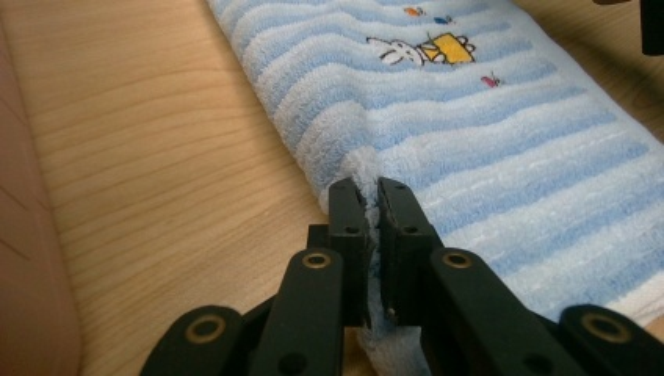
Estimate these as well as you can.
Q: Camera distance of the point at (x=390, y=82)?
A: About 13.9 centimetres.
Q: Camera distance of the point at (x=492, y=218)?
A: About 10.9 centimetres.
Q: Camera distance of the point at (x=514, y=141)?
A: About 13.6 centimetres.
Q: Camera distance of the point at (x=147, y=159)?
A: About 12.7 centimetres.
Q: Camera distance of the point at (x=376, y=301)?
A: About 8.7 centimetres.
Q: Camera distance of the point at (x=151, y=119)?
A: About 13.7 centimetres.
